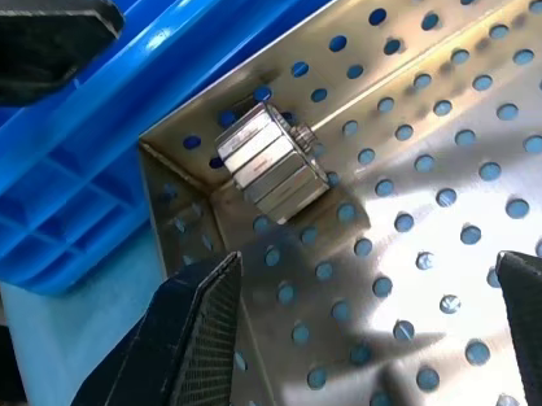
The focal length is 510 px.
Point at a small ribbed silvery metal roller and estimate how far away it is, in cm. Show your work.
Location: (265, 152)
Edge pixels: (242, 118), (310, 203)
Size in pixels = sqrt((310 - 242)**2 + (203 - 118)**2) = 109 px
Physical size ~ 3.8 cm
Distance from the camera = focal length * physical size / size in pixels = 510 * 3.8 / 109 = 17.8 cm
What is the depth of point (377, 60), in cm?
18.9
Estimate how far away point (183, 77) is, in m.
0.172
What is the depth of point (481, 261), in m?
0.152
